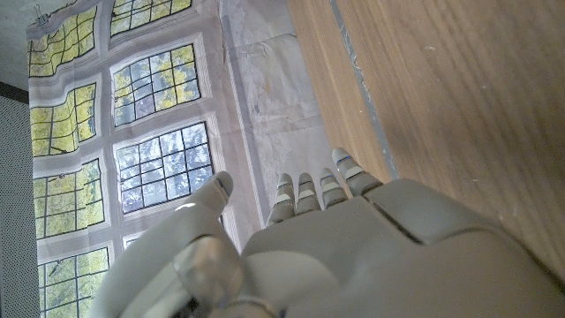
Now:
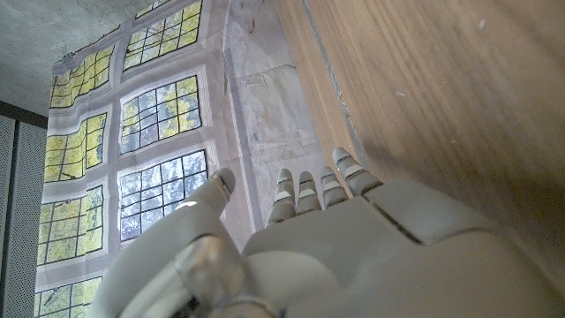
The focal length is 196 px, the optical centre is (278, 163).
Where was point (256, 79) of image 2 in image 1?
[256, 48]
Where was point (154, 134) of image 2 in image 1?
[149, 106]
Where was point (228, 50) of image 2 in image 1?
[225, 17]
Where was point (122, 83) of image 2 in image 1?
[110, 50]
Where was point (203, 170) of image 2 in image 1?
[204, 142]
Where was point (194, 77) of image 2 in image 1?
[190, 45]
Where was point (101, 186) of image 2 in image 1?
[97, 160]
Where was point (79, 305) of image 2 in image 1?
[86, 275]
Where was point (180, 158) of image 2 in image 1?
[179, 130]
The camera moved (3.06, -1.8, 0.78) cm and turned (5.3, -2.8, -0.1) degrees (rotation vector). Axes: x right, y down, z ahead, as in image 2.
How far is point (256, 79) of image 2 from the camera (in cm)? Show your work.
Match in image 1: (256, 48)
Lens distortion: small, but non-square pixels can throw off triangulation
Estimated depth: about 56.8 cm
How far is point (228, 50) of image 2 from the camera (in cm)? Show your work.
Match in image 1: (225, 17)
Lens distortion: small, but non-square pixels can throw off triangulation
Estimated depth: about 60.3 cm
